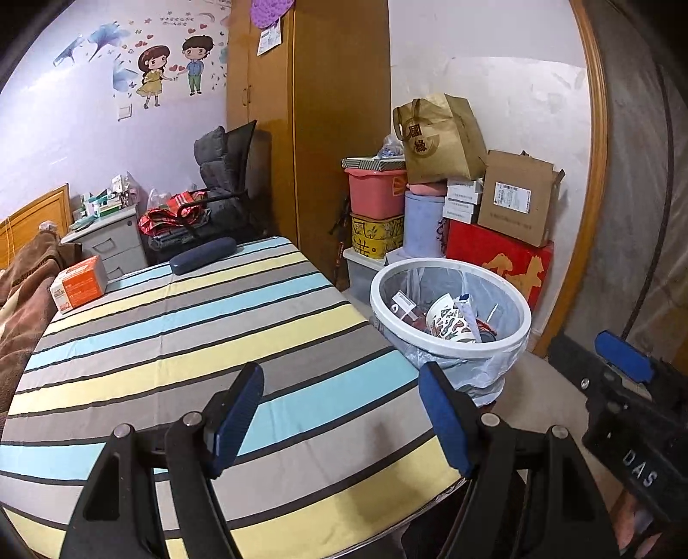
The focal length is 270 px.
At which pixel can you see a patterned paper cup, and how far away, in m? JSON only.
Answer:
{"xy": [447, 320], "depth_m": 0.302}

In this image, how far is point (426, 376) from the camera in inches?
4.01

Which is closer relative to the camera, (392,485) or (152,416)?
(392,485)

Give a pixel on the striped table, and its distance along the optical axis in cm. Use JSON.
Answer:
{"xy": [180, 344], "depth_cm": 27.6}

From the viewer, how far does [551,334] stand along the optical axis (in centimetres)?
80.7

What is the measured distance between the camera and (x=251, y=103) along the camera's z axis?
0.94 metres

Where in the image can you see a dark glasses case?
[201, 254]

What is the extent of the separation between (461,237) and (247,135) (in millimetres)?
880

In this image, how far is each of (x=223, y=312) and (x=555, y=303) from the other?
42.05 inches

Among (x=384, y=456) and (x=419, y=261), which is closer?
(x=384, y=456)

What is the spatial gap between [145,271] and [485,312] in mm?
677

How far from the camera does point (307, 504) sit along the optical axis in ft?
0.45

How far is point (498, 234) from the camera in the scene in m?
0.74

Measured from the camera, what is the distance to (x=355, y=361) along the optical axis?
0.26m

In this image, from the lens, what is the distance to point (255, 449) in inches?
6.83

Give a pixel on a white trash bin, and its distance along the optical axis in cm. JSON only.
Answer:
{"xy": [449, 348], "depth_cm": 25.6}

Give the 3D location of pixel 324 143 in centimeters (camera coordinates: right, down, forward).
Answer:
(-6.2, -60.2, 92.0)

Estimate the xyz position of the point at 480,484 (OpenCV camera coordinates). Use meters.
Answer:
(0.033, 0.044, 0.044)

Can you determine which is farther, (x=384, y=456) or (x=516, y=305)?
(x=516, y=305)

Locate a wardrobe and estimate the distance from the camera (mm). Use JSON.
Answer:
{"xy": [331, 128], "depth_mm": 901}

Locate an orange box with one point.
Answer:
[79, 288]

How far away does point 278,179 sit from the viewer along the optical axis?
3.228ft

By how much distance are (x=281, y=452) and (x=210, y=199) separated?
2.978 ft
